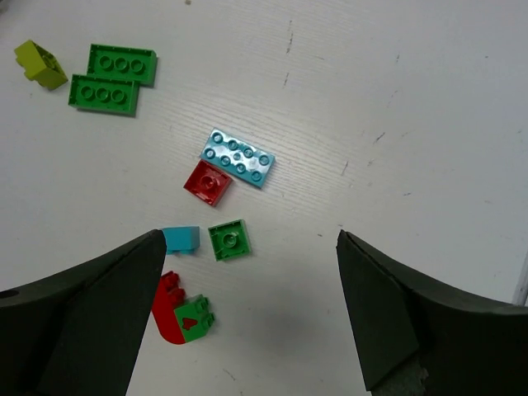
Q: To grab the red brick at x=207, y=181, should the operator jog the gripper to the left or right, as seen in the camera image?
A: Left
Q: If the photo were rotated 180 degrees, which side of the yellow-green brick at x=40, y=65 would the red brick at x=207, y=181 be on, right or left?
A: Left
